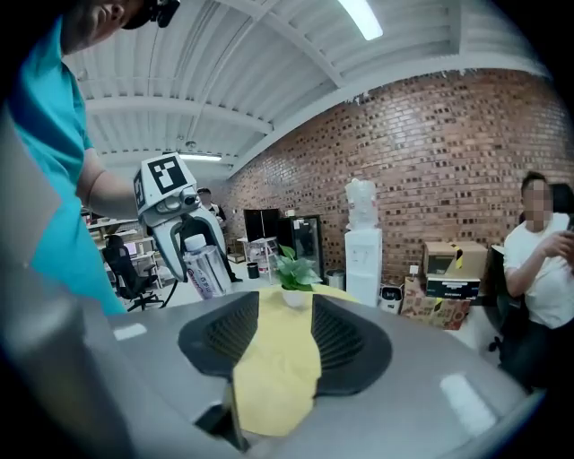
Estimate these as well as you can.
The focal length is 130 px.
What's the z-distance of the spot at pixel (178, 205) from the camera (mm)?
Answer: 181 millimetres
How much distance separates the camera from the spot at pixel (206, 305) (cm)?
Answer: 7.1 centimetres
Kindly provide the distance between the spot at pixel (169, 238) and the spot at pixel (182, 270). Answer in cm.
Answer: 4.9 centimetres
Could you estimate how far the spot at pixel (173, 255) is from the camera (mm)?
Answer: 150 millimetres
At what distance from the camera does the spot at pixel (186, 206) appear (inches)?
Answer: 7.5 inches
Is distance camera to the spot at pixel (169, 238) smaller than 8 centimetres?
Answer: no
